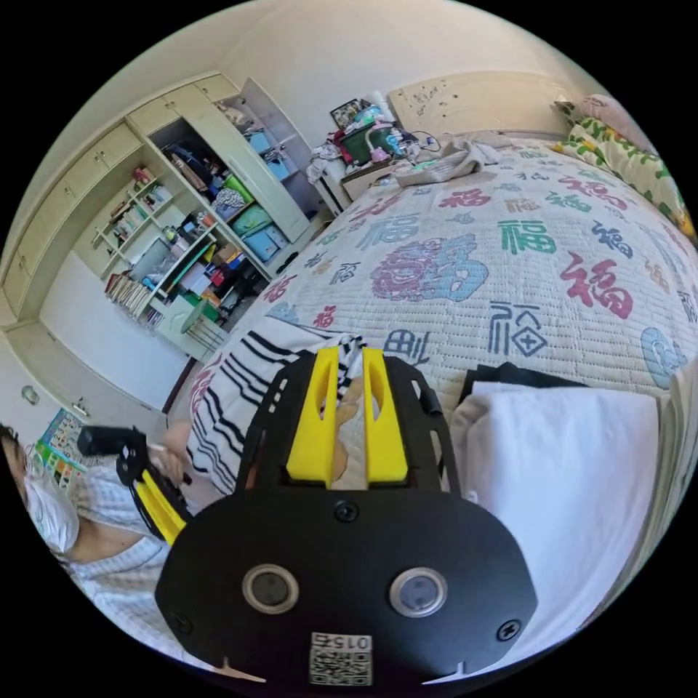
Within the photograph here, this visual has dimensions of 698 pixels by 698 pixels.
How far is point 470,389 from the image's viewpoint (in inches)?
6.57

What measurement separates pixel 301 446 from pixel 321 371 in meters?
0.040

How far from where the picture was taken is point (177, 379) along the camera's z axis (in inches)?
80.33

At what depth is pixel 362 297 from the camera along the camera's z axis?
0.352m

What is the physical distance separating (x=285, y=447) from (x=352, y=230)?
0.643 metres

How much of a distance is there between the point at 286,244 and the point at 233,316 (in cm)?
106.3

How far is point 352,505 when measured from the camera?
4.6 centimetres

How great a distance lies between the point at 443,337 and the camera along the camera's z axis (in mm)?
231

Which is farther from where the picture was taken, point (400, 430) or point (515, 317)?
point (515, 317)

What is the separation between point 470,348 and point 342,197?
79.92 inches

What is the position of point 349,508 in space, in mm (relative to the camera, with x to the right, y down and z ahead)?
(1, 42, 46)

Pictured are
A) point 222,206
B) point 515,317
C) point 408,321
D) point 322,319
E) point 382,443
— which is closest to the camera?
point 382,443

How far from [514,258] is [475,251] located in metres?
0.066

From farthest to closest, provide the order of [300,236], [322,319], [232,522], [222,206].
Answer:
[300,236], [222,206], [322,319], [232,522]

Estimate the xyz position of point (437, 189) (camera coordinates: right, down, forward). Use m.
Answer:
(0.278, -0.500, 0.473)

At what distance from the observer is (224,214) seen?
5.133ft

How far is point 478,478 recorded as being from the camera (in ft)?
0.285

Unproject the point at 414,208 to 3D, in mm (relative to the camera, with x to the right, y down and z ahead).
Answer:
(187, -396, 463)

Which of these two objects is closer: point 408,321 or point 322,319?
point 408,321

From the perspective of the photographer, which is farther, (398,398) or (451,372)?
(451,372)

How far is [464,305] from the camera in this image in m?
0.236

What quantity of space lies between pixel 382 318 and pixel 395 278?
8.7 cm

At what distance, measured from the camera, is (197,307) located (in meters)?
1.358
